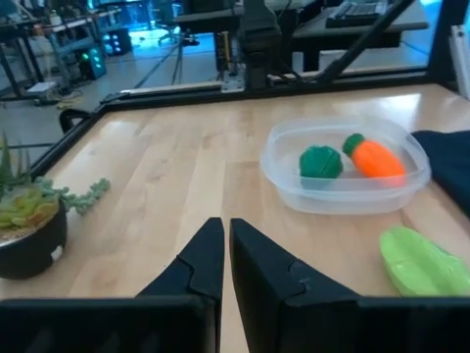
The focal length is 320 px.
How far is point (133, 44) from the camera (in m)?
4.98
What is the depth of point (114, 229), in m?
0.38
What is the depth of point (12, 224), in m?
0.30
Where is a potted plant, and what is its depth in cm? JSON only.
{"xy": [8, 209], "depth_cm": 29.8}
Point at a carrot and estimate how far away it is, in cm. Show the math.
Location: (378, 163)
Endpoints: (361, 173), (383, 147)
Size in the image = √((383 − 361)² + (173 − 147)²) = 34 px
Real size ≈ 4.0 cm
Distance = focal length × real size / size in the image = 320 × 4.0 / 34 = 37.6 cm
